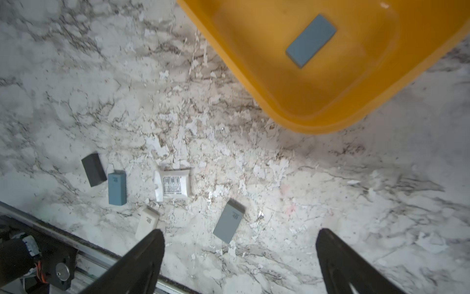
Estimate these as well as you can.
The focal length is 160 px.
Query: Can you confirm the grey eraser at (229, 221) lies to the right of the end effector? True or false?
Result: false
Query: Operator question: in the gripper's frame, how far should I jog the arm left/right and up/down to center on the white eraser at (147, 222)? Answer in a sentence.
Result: To center the white eraser at (147, 222) on the tool axis, the gripper moves 12.9 cm to the left and 11.0 cm down.
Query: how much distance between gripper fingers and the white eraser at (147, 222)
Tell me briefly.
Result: 19.8 cm, roughly.
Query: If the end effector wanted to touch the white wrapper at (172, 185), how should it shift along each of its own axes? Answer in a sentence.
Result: Go 8.7 cm to the left, 5.6 cm down and 11.3 cm forward.
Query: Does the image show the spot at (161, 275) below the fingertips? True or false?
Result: True.
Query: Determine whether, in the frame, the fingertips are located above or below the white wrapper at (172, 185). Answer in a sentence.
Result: In the frame, the fingertips are below the white wrapper at (172, 185).
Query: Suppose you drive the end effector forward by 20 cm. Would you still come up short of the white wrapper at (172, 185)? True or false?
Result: false
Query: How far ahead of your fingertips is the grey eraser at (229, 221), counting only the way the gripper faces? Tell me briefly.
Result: 8.3 cm.
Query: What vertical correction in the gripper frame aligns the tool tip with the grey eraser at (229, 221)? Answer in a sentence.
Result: The up/down offset of the grey eraser at (229, 221) from the tool axis, in the gripper's own frame, is 8.3 cm down.
